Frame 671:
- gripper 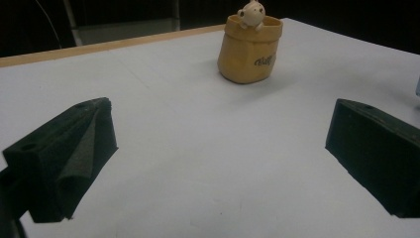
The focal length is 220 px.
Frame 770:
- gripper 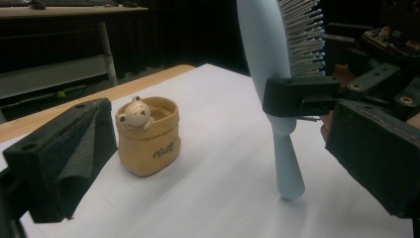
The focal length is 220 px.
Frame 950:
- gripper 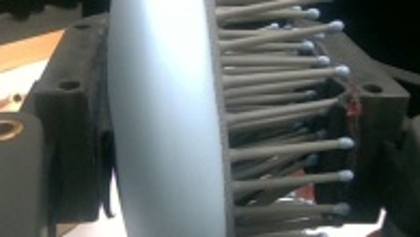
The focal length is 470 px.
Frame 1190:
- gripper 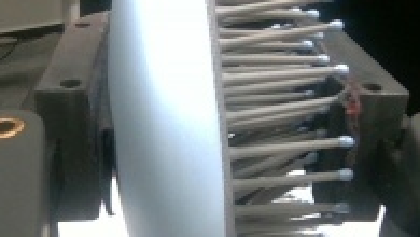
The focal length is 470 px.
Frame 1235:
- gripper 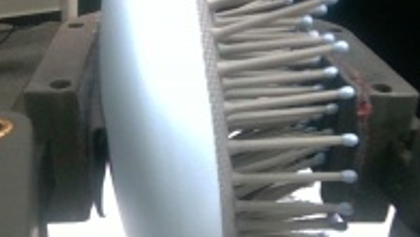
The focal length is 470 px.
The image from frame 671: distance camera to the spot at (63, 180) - 6.1cm.
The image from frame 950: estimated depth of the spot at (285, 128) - 9.5cm.
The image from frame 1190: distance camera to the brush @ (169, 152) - 7.6cm.
